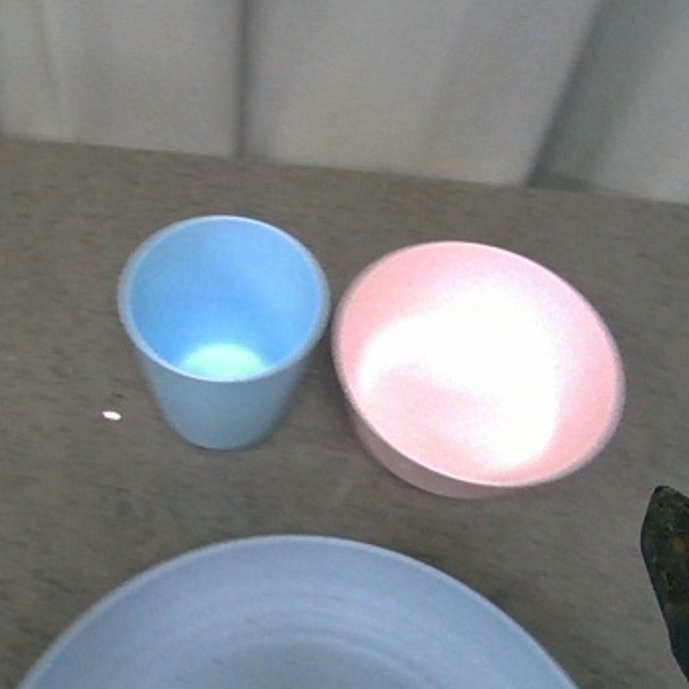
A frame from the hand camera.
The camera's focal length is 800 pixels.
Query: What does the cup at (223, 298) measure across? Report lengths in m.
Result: ~0.076 m.
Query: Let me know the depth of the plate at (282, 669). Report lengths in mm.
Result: ~297 mm.
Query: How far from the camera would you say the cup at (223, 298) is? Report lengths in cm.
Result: ~35.1 cm.
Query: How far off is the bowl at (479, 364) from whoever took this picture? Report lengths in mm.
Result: ~381 mm.
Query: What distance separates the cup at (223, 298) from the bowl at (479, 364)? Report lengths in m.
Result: ~0.128 m.
